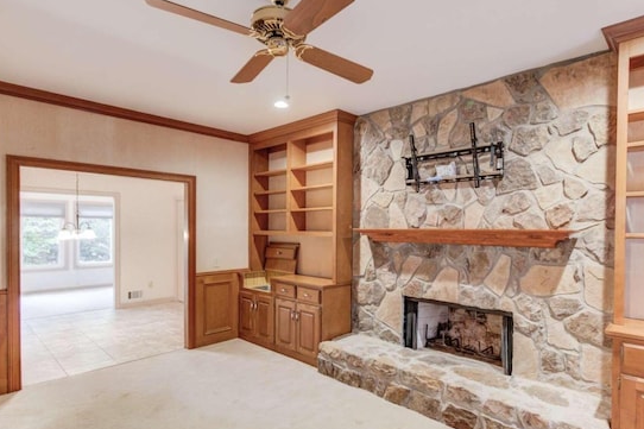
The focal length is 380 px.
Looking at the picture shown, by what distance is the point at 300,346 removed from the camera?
13.9ft

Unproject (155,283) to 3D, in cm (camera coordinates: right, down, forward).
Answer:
(-332, 139, 770)

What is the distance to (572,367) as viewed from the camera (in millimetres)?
2674

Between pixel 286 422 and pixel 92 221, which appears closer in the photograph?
pixel 286 422

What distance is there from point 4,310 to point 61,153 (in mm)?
1534

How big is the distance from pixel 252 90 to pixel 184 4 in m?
1.38

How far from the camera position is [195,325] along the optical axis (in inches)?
187

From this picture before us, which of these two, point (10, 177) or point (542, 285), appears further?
point (10, 177)

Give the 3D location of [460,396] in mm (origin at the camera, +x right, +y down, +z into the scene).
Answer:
(1049, 1376, 2770)

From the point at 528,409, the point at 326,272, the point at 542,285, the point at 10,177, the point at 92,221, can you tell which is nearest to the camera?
the point at 528,409

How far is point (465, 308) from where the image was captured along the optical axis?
3340 millimetres

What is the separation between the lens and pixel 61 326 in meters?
6.05

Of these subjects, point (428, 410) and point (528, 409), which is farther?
point (428, 410)

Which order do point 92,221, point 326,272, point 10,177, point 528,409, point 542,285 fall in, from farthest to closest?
point 92,221, point 326,272, point 10,177, point 542,285, point 528,409

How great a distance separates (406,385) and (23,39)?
12.5 feet

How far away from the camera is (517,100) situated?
3040 mm

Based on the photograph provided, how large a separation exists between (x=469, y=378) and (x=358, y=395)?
102cm

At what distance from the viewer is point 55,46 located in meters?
2.82

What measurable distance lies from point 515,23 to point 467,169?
1.30 meters

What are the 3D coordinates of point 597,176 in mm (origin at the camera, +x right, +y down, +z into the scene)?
(1978, -272, 2624)

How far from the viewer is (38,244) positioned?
9.26 m

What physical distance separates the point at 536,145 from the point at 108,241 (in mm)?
10382

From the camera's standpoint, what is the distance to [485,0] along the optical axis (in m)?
2.09
